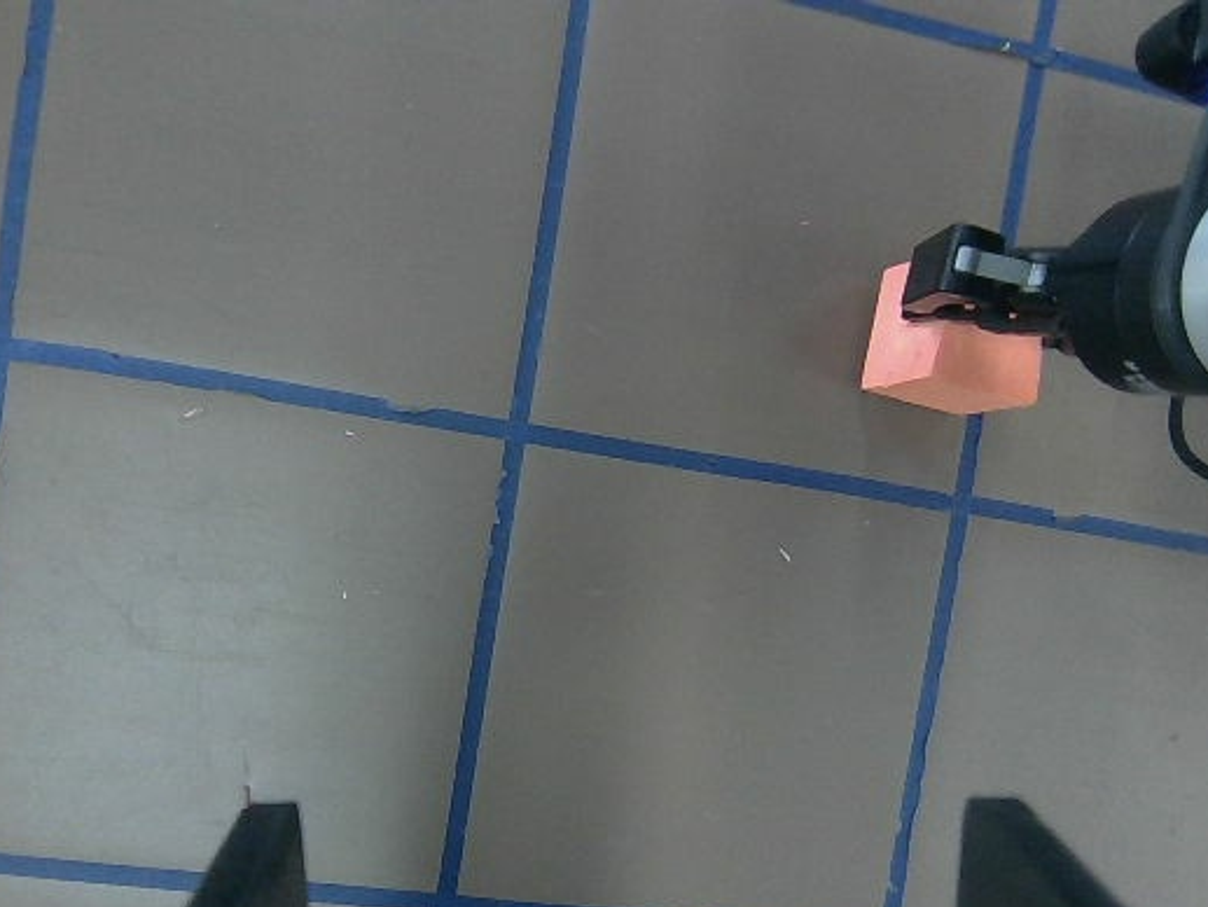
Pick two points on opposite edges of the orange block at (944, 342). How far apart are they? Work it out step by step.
True span ≈ 7.7 cm
Endpoints: (875, 325), (1039, 366)
Span in pixels = sqrt((1039 - 875)^2 + (366 - 325)^2) = 169 px
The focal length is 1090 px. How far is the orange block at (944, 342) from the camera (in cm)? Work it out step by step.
Distance = focal length * true span / span in pixels = 1090 * 7.7 / 169 = 49.7 cm
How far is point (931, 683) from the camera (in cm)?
57.7
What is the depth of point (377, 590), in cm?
52.5
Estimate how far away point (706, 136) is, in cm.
53.7
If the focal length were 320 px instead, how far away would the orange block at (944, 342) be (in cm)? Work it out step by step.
Distance = focal length * true span / span in pixels = 320 * 7.7 / 169 = 14.6 cm
